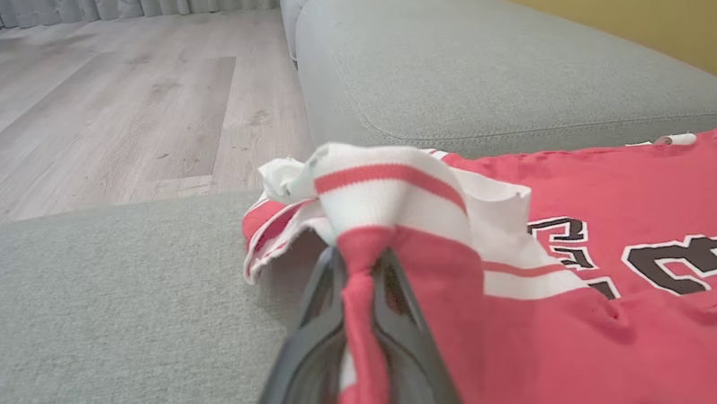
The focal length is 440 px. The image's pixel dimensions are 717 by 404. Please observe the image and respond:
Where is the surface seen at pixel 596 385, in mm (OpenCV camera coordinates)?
(81, 63, 145)

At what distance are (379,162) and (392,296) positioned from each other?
3.0 centimetres

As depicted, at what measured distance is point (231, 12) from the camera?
3208mm

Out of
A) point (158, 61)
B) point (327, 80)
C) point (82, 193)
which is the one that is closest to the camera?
point (327, 80)

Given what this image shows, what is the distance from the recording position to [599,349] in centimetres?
16.1

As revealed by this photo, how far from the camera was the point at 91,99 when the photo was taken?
1.653 m

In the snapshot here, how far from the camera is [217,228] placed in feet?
0.916

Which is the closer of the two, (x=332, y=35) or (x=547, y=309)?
(x=547, y=309)

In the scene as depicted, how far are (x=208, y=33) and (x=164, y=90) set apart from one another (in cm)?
101.9

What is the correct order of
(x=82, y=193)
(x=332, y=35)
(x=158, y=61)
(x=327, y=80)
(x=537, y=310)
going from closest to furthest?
(x=537, y=310), (x=327, y=80), (x=332, y=35), (x=82, y=193), (x=158, y=61)

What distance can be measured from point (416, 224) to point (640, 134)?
0.532 metres

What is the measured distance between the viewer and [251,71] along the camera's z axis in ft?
6.232

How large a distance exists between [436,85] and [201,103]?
1.247 meters

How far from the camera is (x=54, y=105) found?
1609 mm

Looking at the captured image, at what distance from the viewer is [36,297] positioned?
0.230 meters

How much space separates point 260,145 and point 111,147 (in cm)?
44.1

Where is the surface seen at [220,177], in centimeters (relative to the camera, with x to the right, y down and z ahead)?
(-34.7, -6.1, 111.0)

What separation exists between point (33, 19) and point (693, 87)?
3780 mm

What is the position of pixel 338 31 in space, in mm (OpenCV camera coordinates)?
(-40, -341, 897)

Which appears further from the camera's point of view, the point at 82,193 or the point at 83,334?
the point at 82,193

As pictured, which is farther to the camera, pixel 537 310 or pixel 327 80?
pixel 327 80

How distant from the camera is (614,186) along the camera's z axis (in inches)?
11.55

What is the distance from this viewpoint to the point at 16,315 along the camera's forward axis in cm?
21.8
